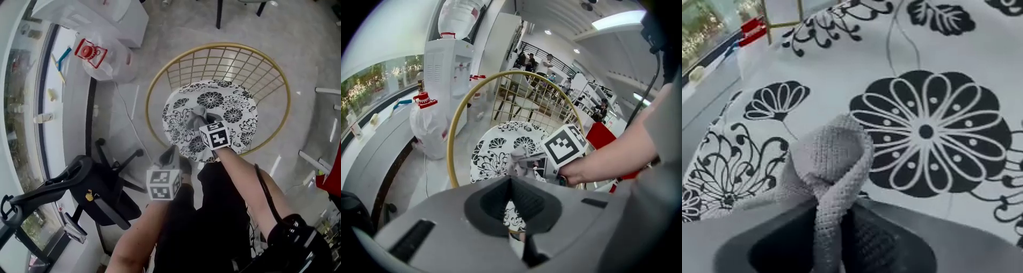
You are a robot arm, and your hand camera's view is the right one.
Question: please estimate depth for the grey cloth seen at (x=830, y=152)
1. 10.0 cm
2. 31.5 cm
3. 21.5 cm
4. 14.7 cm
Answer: 1

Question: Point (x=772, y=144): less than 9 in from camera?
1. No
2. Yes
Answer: 2

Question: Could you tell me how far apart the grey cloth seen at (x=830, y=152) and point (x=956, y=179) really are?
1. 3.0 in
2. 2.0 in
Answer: 1

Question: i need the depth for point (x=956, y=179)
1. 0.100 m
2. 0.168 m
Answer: 1

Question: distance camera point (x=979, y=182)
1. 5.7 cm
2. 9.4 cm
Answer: 2

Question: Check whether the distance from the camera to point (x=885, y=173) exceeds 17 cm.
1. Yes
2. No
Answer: 2

